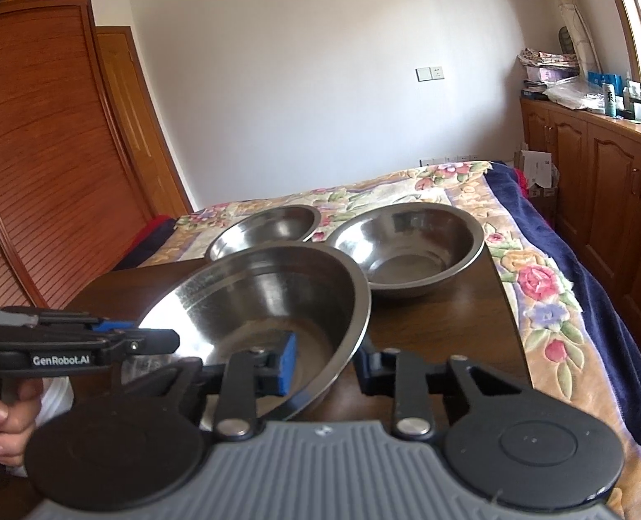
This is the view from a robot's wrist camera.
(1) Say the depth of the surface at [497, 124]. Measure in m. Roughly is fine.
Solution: 1.59 m from the camera.
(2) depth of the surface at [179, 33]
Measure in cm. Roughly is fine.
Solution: Its depth is about 161 cm.
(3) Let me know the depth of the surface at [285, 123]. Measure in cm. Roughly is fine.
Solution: I'd estimate 190 cm.
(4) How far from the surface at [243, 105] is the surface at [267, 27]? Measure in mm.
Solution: Around 578 mm.
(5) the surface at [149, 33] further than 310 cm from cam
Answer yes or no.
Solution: No
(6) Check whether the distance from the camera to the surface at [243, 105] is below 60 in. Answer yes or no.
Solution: No
